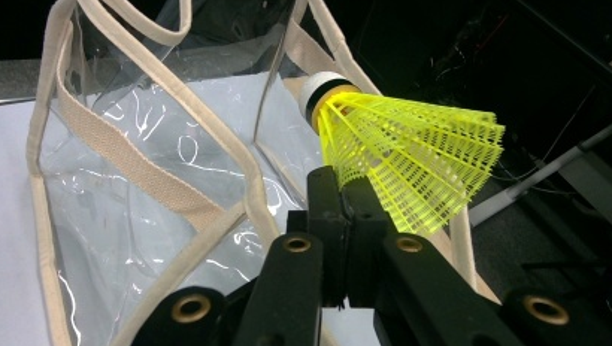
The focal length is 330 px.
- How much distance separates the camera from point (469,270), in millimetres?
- Looks like 138 mm.
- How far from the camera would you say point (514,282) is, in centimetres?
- About 120.9 cm.
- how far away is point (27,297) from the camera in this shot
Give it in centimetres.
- That's 24.9 cm.
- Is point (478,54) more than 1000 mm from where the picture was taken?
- yes
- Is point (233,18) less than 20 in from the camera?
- yes
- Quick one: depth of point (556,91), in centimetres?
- The depth is 138.0 cm.
